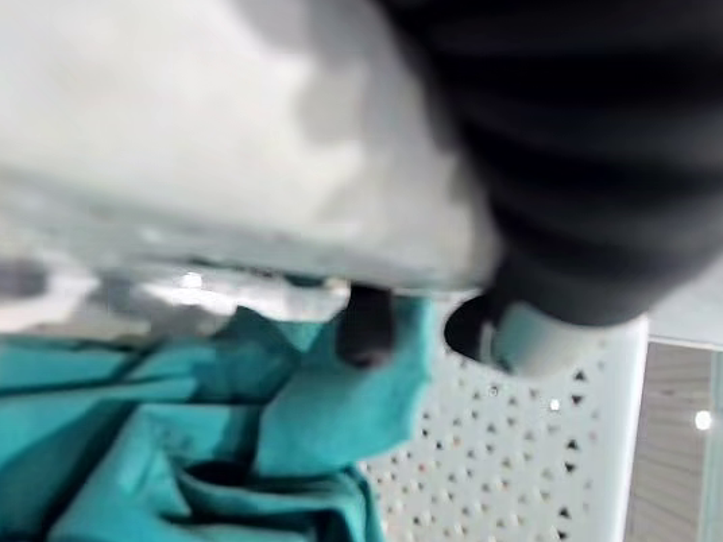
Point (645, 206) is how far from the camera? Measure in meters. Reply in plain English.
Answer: 0.053 meters, roughly.
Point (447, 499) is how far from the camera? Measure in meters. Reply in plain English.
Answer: 0.219 meters, roughly.
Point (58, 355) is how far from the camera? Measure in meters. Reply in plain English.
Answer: 0.102 meters, roughly.
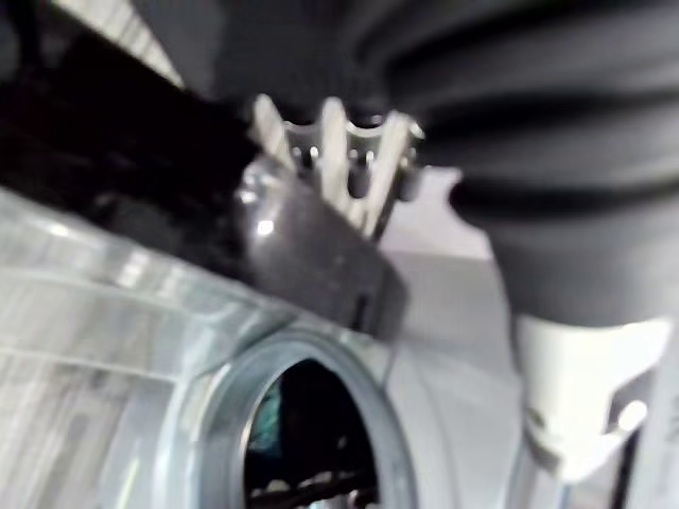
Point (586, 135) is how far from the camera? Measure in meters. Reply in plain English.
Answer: 0.042 meters, roughly.
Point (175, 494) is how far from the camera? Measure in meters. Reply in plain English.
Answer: 0.479 meters, roughly.
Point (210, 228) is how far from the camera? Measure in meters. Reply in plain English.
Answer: 0.161 meters, roughly.
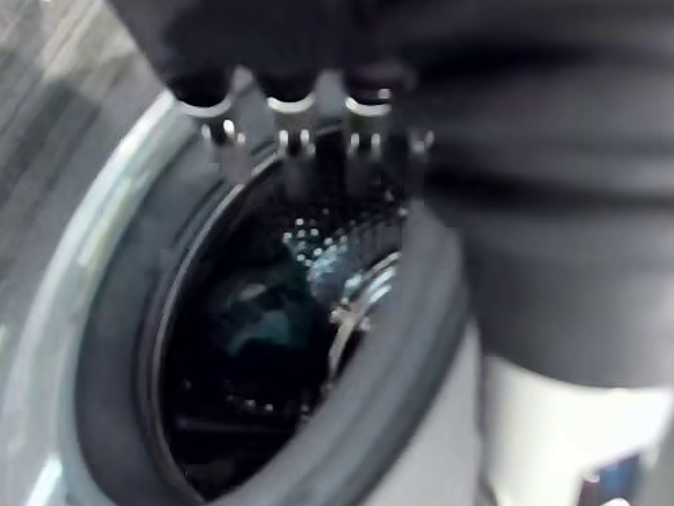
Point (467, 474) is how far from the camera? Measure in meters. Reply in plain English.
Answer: 0.123 meters, roughly.
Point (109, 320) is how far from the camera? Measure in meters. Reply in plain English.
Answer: 0.346 meters, roughly.
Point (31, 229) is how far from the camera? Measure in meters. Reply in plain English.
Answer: 0.528 meters, roughly.
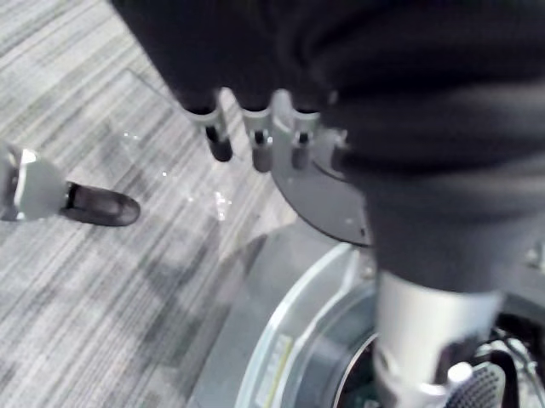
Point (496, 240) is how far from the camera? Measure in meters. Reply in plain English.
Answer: 0.076 meters, roughly.
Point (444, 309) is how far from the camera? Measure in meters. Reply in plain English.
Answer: 0.122 meters, roughly.
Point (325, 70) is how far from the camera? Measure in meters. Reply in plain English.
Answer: 0.061 meters, roughly.
